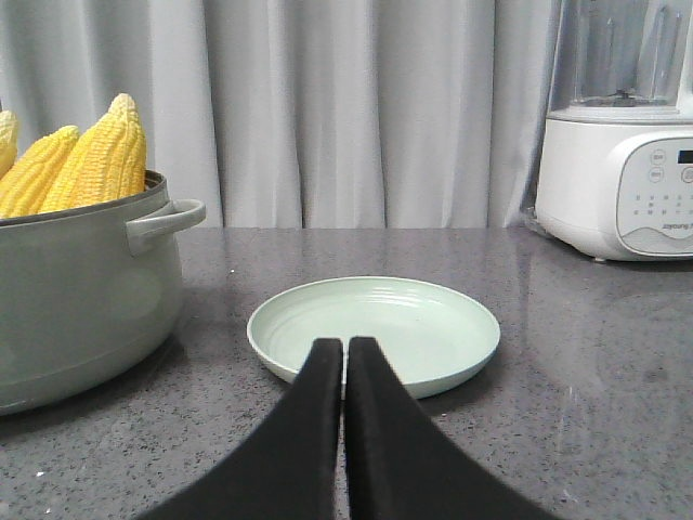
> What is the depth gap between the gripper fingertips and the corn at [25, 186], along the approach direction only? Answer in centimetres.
roughly 33.0 cm
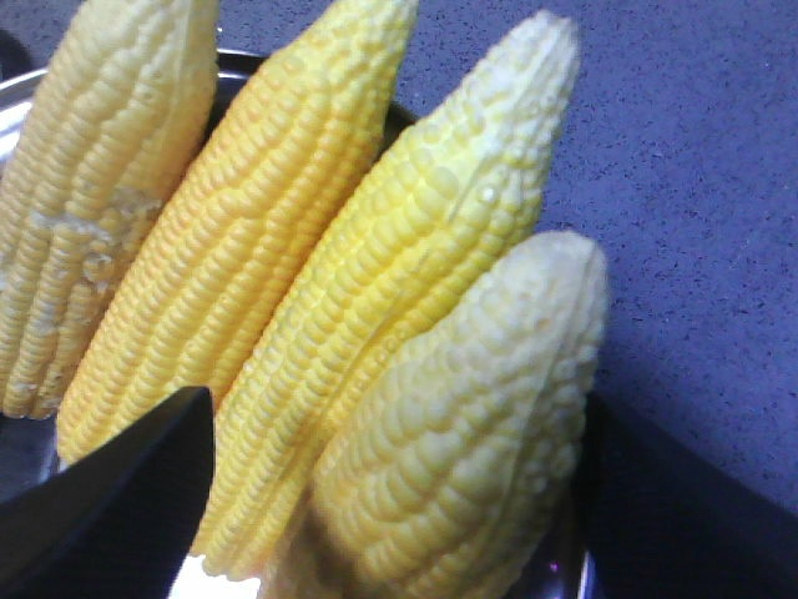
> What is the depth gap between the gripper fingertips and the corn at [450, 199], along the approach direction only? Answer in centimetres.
roughly 2.3 cm
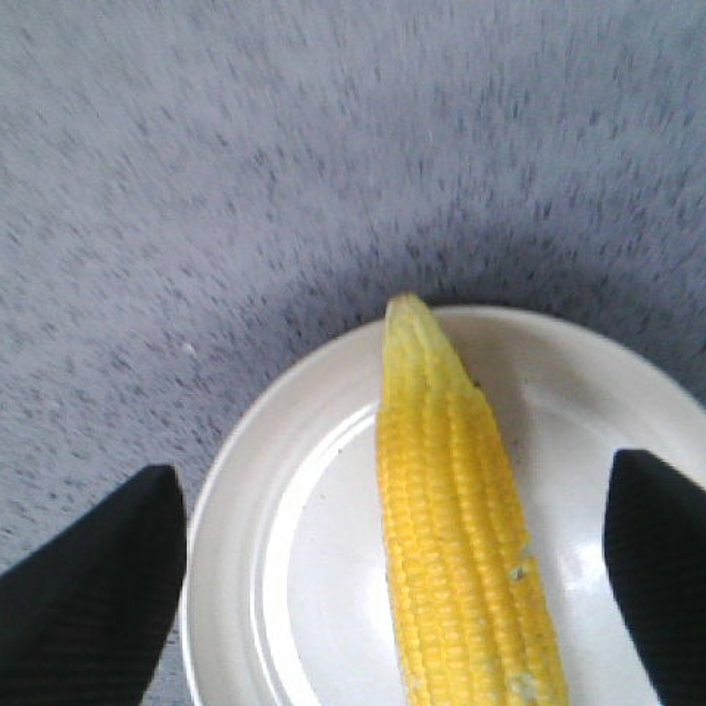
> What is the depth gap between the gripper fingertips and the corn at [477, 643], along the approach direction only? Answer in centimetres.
roughly 5.8 cm
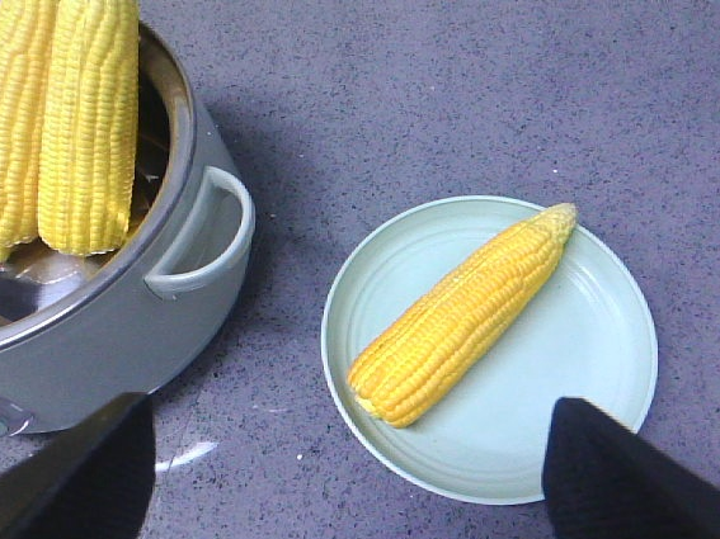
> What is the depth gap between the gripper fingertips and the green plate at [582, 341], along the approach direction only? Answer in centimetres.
roughly 24.8 cm
